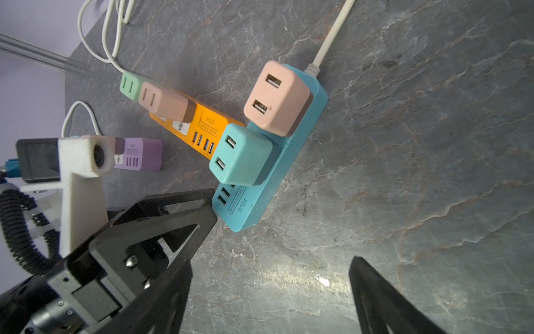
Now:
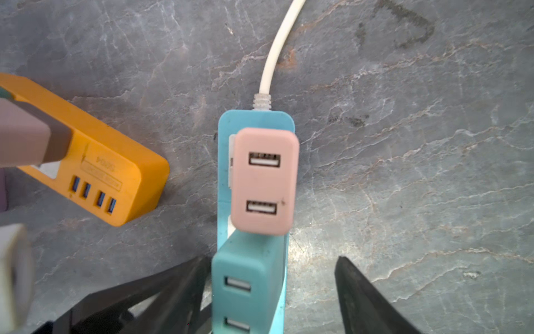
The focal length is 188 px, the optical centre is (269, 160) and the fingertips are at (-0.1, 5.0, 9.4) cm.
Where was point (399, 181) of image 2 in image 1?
[444, 108]
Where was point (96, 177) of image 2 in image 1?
[205, 130]
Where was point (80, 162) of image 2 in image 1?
[198, 123]
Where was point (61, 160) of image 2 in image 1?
[190, 123]
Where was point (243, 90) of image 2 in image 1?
[294, 64]
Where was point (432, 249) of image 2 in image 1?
[504, 179]
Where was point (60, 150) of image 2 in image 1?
[190, 116]
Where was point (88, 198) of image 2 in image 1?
[200, 144]
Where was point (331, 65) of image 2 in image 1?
[361, 26]
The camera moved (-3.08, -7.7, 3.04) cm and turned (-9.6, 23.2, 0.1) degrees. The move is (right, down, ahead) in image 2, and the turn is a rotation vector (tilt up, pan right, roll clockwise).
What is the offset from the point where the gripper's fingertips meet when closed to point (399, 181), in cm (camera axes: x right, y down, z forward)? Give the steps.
Same point in image 1: (444, 108)
Lens distortion: small
With the camera's turn undone = (444, 108) rotated by (9.6, -23.2, -0.1) degrees = (341, 88)
Shift in y = 88 - 181 = -93 px
Pixels from centre = 88 - 160 = -72 px
Depth = (focal length × move down - pixels from centre × move ahead) / shift = (188 × (-7.7) - (-72) × 3.04) / (-93) = (-1447.6 - (-218.88)) / (-93) = -1228.72 / (-93) = 13.2 cm
Right of the camera ≈ 9.1 cm
Down from the camera ≈ 1.3 cm
Offset = (right, down, depth) - fingertips = (9.1, 1.3, 13.2) - (-0.1, 5.0, 9.4) = (9.2, -3.7, 3.8) cm
Would closing now pinch that exact spot? no
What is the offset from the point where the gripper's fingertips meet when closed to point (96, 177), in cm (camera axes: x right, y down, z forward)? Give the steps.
Same point in image 1: (205, 130)
Lens distortion: small
With the camera's turn undone = (205, 130) rotated by (9.6, -23.2, -0.1) degrees = (93, 83)
Shift in y = 83 - 177 = -94 px
Pixels from centre = 83 - 160 = -77 px
Depth = (focal length × move down - pixels from centre × move ahead) / shift = (188 × (-7.7) - (-77) × 3.04) / (-94) = (-1447.6 - (-234.08)) / (-94) = -1213.52 / (-94) = 12.9 cm
Right of the camera = (x - centre x) × depth / focal length = (96 - 269) × 12.9 / 188 = -11.9 cm
Down from the camera = (y - centre y) × depth / focal length = (177 - 160) × 12.9 / 188 = 1.2 cm
Offset = (right, down, depth) - fingertips = (-11.9, 1.2, 12.9) - (-0.1, 5.0, 9.4) = (-11.8, -3.8, 3.5) cm
Would closing now pinch that exact spot? no
